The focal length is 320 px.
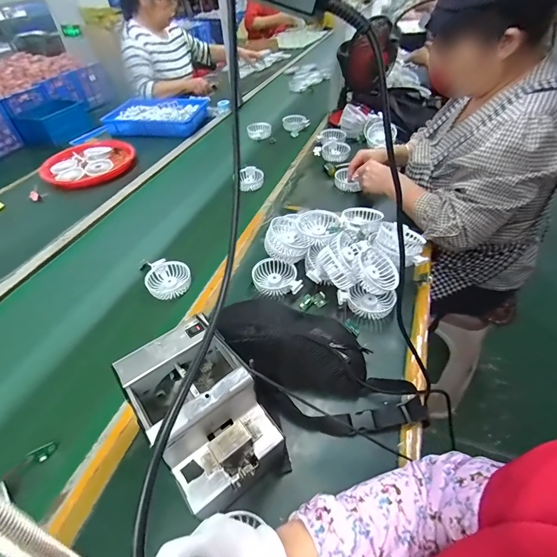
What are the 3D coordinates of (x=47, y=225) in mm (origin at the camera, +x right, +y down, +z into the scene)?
(-701, -161, 986)

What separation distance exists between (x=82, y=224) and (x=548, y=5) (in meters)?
1.032

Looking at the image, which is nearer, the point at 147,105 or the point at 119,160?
the point at 119,160

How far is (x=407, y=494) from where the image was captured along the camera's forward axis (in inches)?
12.95

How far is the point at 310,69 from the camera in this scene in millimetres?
1606

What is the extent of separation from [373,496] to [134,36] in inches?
68.51

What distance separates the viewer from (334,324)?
0.574 m

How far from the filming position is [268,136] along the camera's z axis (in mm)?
1144

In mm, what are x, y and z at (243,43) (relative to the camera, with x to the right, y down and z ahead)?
(-193, -1280, 1763)

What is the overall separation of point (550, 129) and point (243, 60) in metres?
1.541

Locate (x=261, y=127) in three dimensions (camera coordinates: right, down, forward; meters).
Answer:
(-0.058, -0.531, 1.140)

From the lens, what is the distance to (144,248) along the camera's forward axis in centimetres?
97.6

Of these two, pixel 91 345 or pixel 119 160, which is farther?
pixel 119 160

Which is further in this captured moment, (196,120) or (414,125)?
(196,120)

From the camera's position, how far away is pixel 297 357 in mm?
502

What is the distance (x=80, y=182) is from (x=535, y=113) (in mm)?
1142

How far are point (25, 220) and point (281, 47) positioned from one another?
158.7cm

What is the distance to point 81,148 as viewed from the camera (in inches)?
42.91

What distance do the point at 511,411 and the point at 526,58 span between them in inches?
47.37

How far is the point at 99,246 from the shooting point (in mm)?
867

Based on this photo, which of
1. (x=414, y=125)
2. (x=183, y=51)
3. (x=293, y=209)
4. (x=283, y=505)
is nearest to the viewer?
(x=283, y=505)

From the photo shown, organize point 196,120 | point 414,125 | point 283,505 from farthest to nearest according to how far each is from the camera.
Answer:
point 196,120 > point 414,125 > point 283,505

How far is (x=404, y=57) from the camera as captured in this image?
4.531 feet
